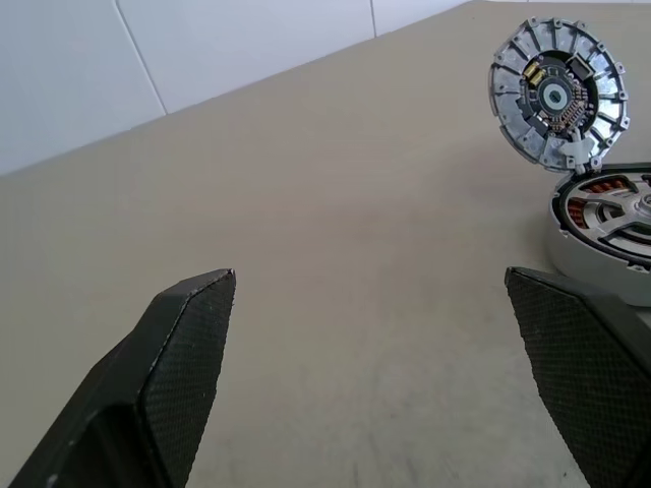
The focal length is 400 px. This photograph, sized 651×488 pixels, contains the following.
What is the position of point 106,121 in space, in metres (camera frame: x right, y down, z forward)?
(-0.306, -0.174, 0.547)

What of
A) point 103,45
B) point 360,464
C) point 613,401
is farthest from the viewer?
point 103,45

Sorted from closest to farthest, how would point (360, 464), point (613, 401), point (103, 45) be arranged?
point (613, 401) < point (360, 464) < point (103, 45)

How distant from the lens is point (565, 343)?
0.077m

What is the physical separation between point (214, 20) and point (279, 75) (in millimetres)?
131

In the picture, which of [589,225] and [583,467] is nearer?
[583,467]

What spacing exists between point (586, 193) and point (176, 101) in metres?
0.541

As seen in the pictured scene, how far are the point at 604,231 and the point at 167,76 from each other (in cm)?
56.2

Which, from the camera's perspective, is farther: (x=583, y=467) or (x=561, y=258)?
(x=561, y=258)

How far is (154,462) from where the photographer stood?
0.061 meters

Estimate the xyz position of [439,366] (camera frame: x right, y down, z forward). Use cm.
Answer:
(5.4, 5.7, 19.2)

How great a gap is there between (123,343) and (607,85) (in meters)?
0.272

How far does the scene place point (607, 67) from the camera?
22.3 centimetres

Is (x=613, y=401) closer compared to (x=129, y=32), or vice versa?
(x=613, y=401)

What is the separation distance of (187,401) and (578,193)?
0.232 metres

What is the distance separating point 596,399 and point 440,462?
109 millimetres

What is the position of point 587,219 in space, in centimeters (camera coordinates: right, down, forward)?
(13.8, -1.5, 21.1)

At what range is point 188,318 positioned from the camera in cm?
7.3

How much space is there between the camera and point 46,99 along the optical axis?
0.503 meters

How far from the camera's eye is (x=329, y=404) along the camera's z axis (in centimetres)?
18.5

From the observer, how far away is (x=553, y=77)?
0.228 metres

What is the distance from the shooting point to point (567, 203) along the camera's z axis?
0.726ft

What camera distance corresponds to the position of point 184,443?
7.0cm
